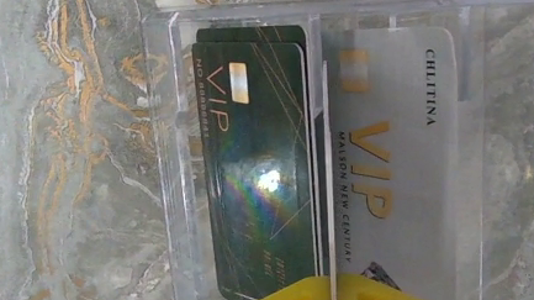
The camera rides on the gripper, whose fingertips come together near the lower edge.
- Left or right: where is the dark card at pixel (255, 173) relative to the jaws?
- Left.
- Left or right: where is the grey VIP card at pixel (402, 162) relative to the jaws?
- Right.
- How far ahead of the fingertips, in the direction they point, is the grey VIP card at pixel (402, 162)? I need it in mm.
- Roughly 33 mm.
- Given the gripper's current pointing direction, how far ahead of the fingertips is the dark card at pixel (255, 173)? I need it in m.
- Roughly 0.042 m.
